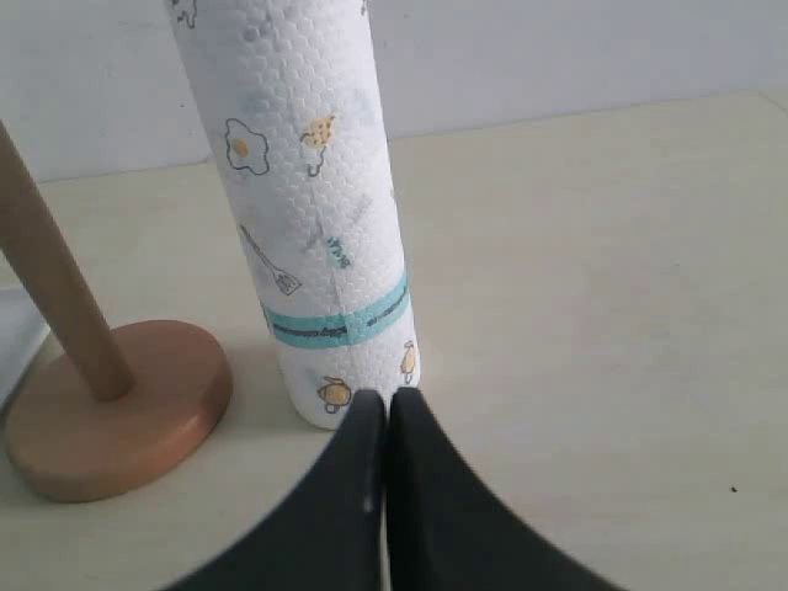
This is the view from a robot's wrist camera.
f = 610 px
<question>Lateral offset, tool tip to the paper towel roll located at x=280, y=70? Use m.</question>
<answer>0.041 m left</answer>
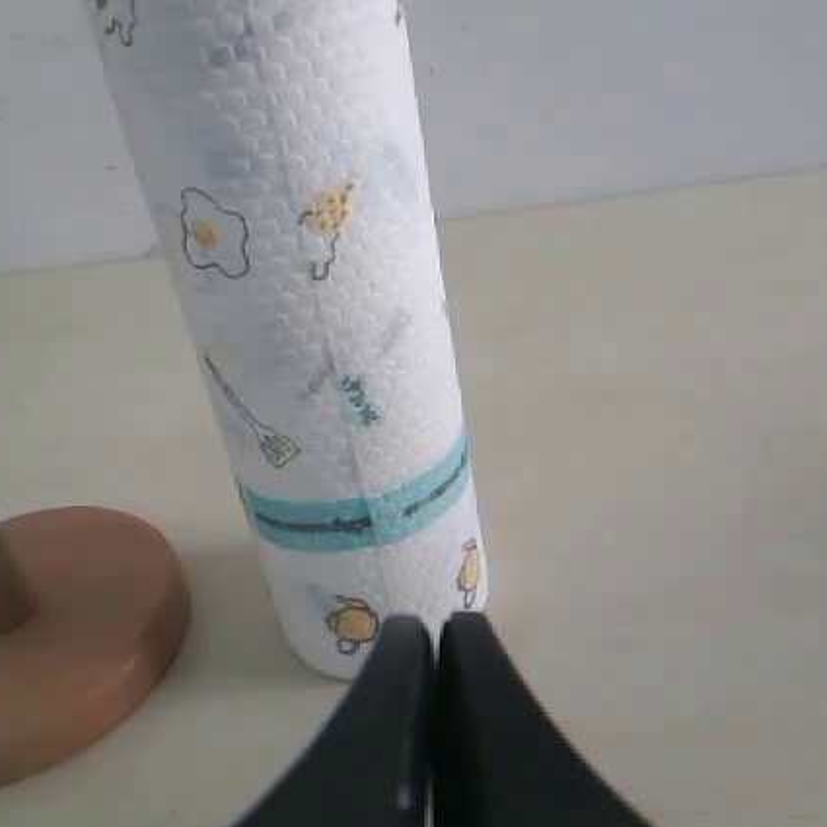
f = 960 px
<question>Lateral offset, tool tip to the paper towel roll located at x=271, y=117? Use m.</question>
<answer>0.040 m left</answer>
